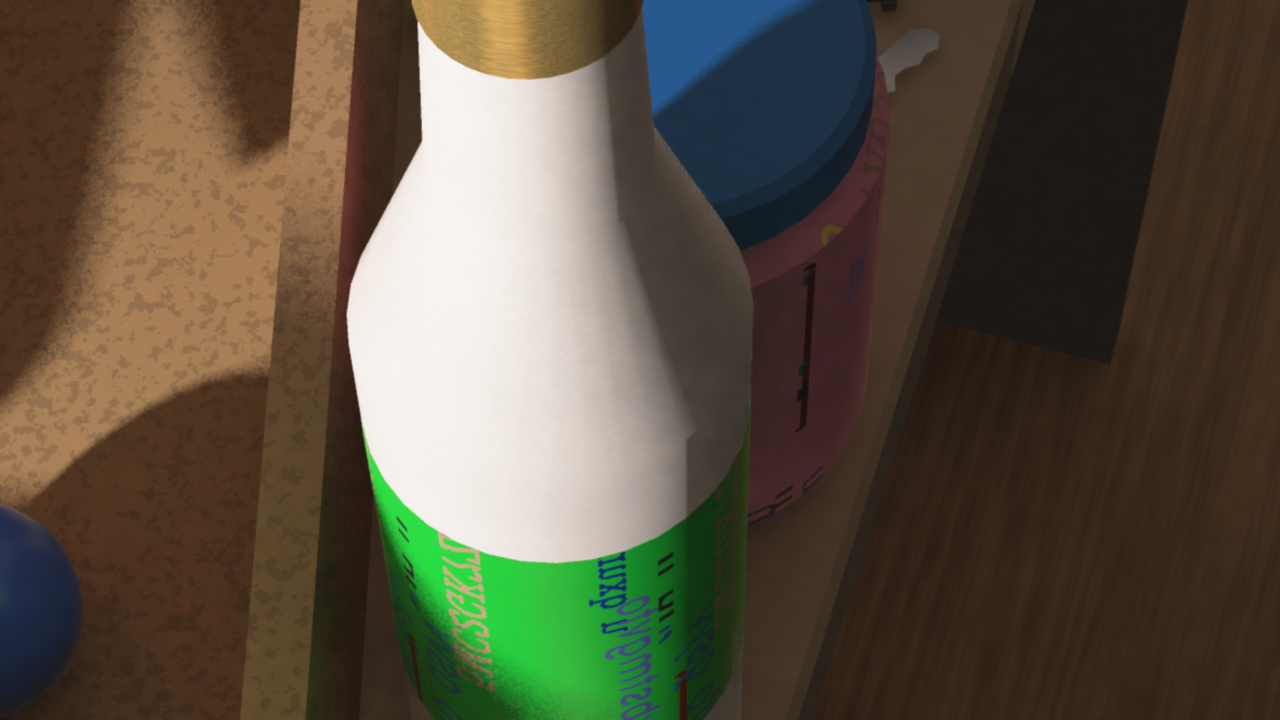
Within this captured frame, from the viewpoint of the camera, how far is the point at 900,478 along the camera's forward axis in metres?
1.59

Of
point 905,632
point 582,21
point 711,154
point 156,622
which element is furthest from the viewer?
point 905,632

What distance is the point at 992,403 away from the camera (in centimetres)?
161.5

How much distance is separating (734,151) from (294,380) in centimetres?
8.4

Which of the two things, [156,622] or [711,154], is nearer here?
[711,154]

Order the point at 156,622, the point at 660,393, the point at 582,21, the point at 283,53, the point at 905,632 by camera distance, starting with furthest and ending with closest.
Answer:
the point at 905,632, the point at 283,53, the point at 156,622, the point at 660,393, the point at 582,21

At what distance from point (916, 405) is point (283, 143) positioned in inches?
38.61

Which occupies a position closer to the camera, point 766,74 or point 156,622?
point 766,74

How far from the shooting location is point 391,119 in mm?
654

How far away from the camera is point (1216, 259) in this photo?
165.9cm

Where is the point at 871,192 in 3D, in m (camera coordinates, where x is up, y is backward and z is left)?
(0.029, -0.549, -0.039)

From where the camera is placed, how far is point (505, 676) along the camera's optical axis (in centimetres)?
51.5

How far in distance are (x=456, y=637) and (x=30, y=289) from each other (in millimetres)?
170

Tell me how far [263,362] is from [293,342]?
8.4 centimetres

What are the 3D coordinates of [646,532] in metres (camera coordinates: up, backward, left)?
(-0.026, -0.479, -0.001)

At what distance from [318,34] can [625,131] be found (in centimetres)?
17.2

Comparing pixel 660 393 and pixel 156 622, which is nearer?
pixel 660 393

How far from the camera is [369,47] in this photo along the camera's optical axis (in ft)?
2.00

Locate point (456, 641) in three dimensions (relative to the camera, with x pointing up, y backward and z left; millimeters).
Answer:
(-45, -513, 29)

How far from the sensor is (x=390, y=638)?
1.976 feet

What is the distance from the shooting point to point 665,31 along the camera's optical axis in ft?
1.77

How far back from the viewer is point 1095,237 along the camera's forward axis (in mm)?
1539

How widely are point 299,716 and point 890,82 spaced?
220 millimetres
